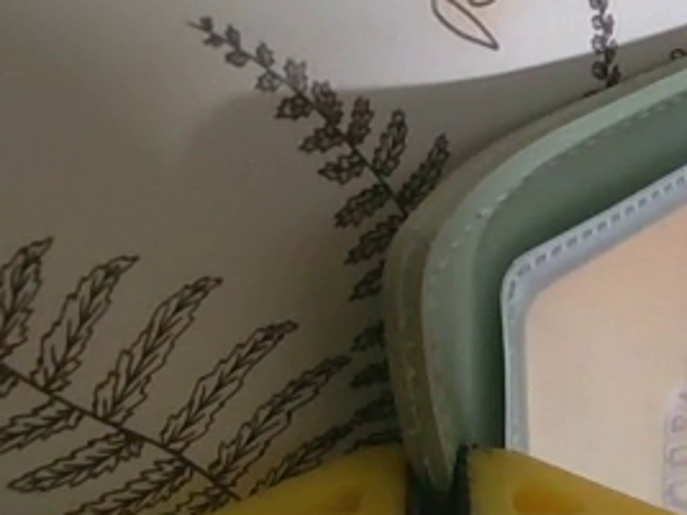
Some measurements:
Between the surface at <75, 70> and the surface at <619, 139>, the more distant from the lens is the surface at <619, 139>.
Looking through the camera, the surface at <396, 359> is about 90mm away.
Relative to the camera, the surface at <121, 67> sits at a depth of 72mm.
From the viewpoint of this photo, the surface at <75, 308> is 78mm away.
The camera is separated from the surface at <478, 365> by 92mm.
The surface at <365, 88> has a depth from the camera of 86mm.
